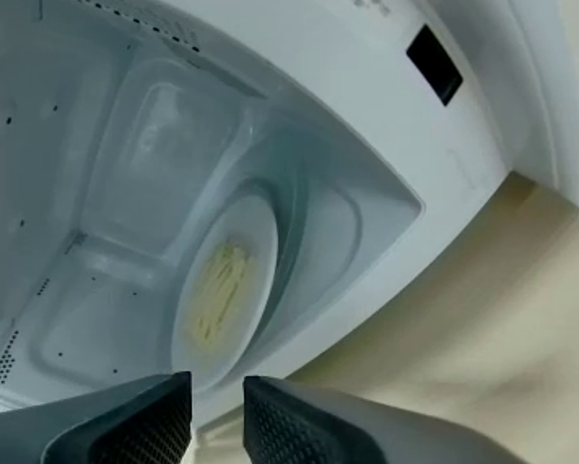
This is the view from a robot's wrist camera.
Seen from the camera, pixel column 291, row 389 lies at a depth of 8.6 cm.
The range from the camera to pixel column 199, row 181 is 31.3 cm.
Looking at pixel column 217, row 175 and pixel column 165, row 383, the one further back is pixel column 217, row 175.
Pixel column 165, row 383 and pixel column 358, row 412 sit about 6.9 cm from each other.
The nearer to the camera, of pixel column 296, row 427 and pixel column 169, row 288, is pixel column 296, row 427.
distance from pixel column 169, row 288 to pixel column 291, row 389 is roughly 29.9 cm
The real-world distance between pixel column 199, row 181 and pixel column 296, row 427 is approximately 30.5 cm.
Pixel column 358, row 412 sits 7.1 cm from the camera.
